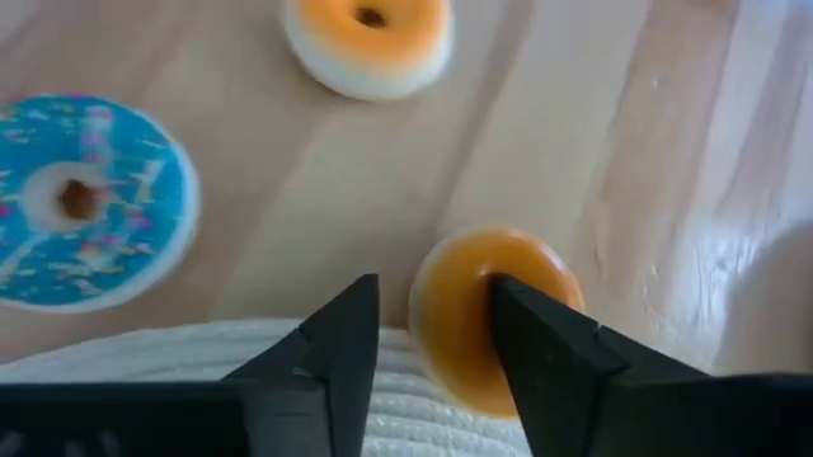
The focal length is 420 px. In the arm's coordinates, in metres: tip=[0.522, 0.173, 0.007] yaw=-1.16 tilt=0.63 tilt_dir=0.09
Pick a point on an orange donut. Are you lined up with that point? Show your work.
Orange donut: at (475, 331)
Going straight down, the gripper lands at: (444, 296)
Gap right in the image ≈ 0.006 m
Gap up in the image ≈ -0.009 m
Image right, in the arm's axes = (cos(yaw), sin(yaw)) = (cos(-1.16), sin(-1.16)) = (0.399, -0.917)
Image up, in the arm's axes = (-sin(yaw), cos(yaw)) = (0.917, 0.399)
Move = gap right * image right + gap up * image up = 0.006 * (0.399, -0.917) + (-0.009) * (0.917, 0.399) = (-0.006, -0.009) m
Target = tip + move = (0.522, 0.173) + (-0.006, -0.009) = (0.516, 0.164) m
Length of the move = sqrt((-0.006)^2 + (-0.009)^2) = 0.011 m
Lined up (within 0.02 m)? 0.011 < 0.02, so yes
